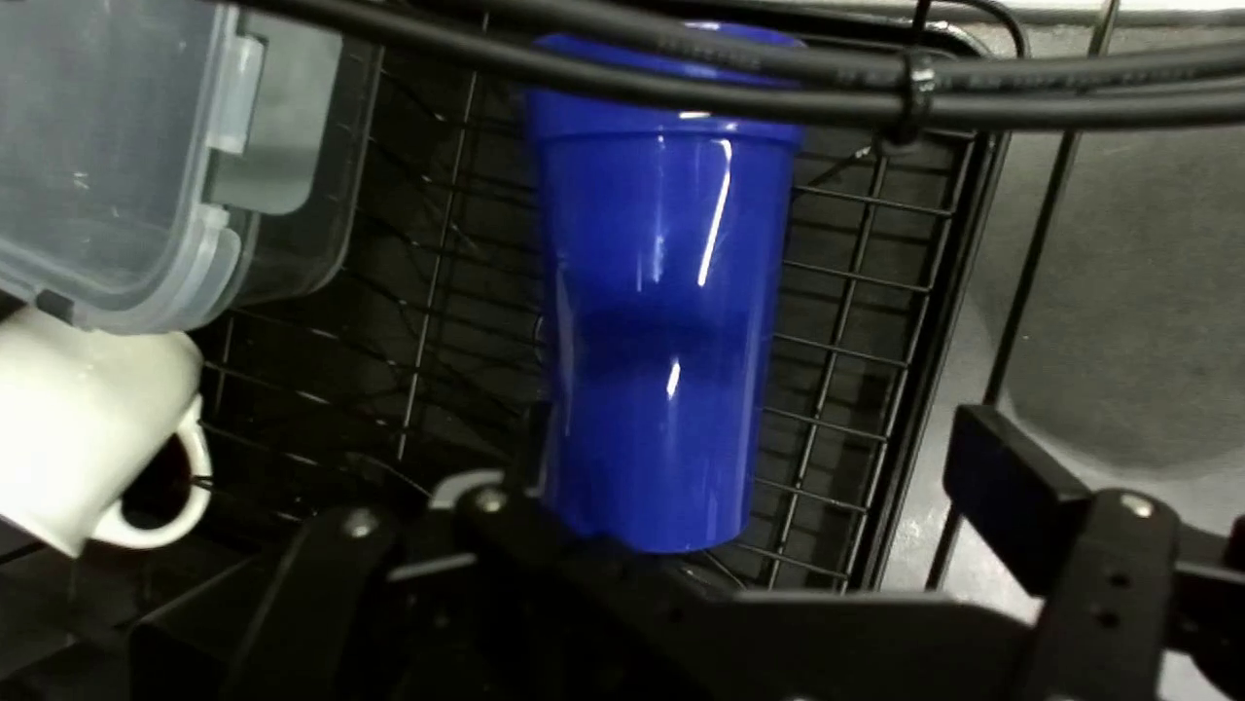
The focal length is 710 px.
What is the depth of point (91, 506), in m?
0.29
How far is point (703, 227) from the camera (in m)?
0.21
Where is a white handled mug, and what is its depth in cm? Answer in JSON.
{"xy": [88, 419], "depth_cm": 29.1}
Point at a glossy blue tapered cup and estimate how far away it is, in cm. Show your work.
Pixel: (665, 293)
Edges: (547, 313), (770, 345)
Apparent size = √((770 − 547)² + (345 − 313)²) = 225 px
True size ≈ 7.2 cm
Distance = focal length × true size ÷ apparent size = 710 × 7.2 ÷ 225 = 22.7 cm
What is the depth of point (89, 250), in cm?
21.9
